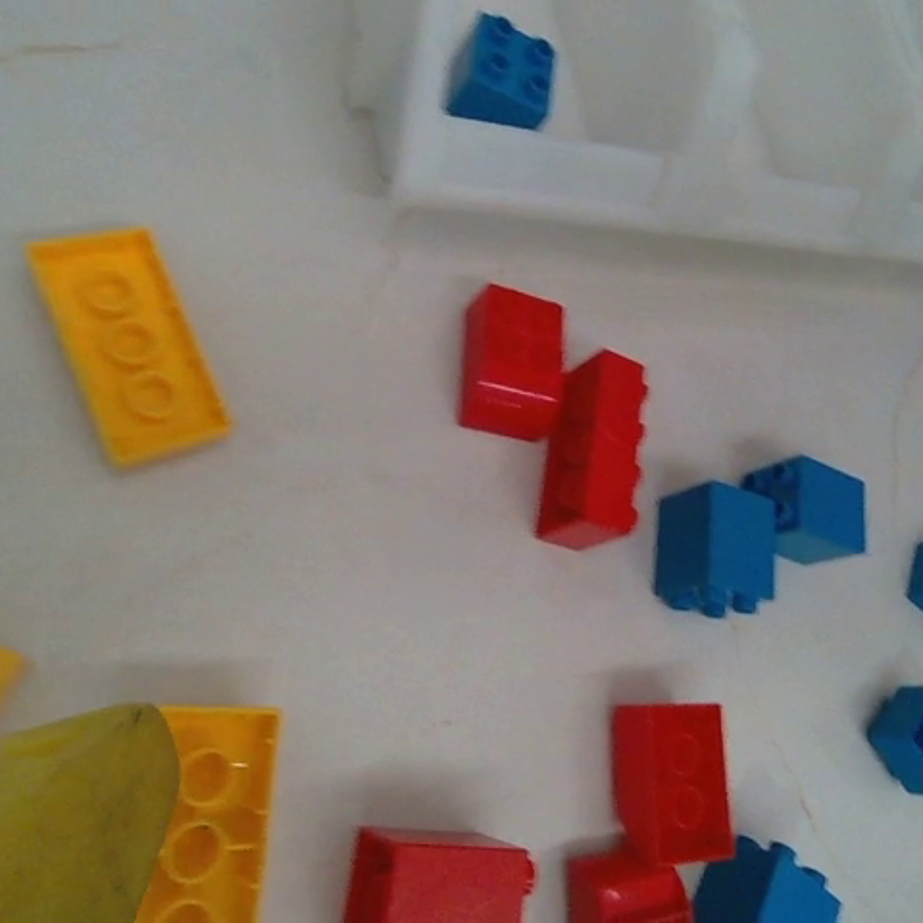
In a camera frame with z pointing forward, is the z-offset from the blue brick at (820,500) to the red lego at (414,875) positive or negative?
negative
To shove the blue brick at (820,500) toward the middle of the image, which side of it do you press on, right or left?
right
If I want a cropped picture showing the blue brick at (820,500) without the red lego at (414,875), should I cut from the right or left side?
left
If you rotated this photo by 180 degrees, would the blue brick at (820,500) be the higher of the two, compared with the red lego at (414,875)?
no
